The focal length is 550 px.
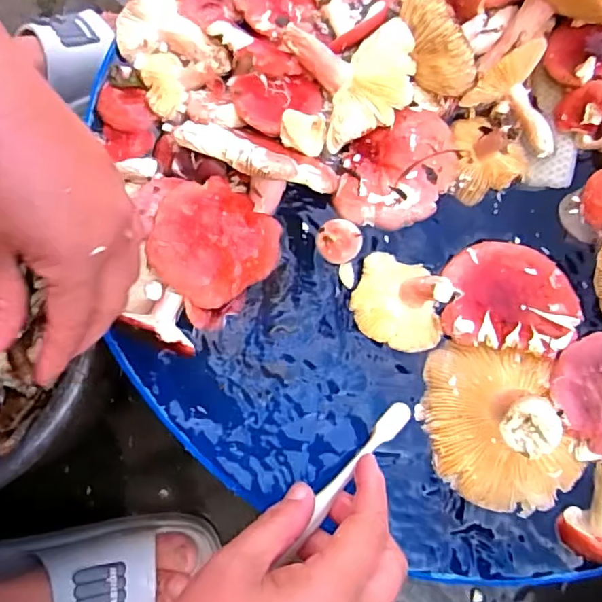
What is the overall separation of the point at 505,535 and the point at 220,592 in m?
0.179

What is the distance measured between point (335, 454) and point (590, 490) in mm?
160

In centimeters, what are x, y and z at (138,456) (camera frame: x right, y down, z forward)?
(-16.2, 15.6, 54.7)

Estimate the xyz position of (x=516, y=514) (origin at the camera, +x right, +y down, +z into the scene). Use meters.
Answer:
(0.130, 0.129, 0.330)

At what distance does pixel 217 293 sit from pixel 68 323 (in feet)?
0.381

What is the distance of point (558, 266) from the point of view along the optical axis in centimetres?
37.4

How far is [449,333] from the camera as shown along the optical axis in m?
0.353

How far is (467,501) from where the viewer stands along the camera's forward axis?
0.334 metres

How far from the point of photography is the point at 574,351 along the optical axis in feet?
1.126

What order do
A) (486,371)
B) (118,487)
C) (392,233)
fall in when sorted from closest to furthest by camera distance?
(486,371) < (392,233) < (118,487)

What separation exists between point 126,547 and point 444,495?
29.3 centimetres

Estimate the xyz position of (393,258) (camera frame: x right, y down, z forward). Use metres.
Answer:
(0.064, -0.029, 0.378)

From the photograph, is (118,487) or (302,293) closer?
(302,293)

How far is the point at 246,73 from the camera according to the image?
42.0cm

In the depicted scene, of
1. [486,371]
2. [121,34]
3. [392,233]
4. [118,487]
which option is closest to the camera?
[486,371]

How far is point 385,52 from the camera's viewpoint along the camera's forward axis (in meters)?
0.399

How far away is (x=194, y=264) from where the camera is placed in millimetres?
352

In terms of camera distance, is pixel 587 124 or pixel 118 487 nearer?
pixel 587 124

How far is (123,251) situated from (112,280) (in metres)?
0.018

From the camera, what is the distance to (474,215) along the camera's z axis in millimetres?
388

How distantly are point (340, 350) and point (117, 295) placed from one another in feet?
0.489

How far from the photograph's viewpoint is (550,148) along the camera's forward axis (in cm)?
39.3
